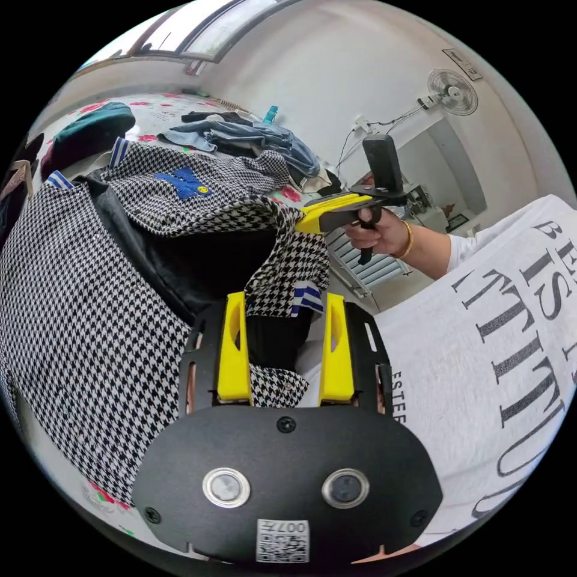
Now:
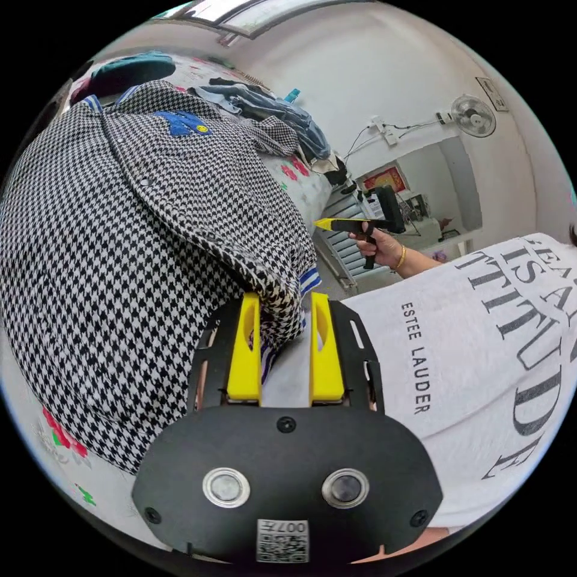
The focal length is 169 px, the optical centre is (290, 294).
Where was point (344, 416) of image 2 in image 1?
on the gripper
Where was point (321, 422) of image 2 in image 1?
on the gripper
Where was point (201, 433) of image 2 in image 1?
on the gripper
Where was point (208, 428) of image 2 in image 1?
on the gripper
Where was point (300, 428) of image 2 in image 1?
on the gripper
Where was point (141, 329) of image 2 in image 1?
[141, 428]
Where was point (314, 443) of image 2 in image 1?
on the gripper
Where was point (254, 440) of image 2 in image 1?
on the gripper
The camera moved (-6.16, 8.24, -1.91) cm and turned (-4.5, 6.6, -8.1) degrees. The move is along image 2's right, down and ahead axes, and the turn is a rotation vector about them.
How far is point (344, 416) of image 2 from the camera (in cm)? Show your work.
In image 1: it moves with the camera, so can't triangulate
Depth by eye ~ 4.8 cm
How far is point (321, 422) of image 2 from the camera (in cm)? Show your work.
In image 1: it moves with the camera, so can't triangulate
Depth by eye ~ 4.6 cm
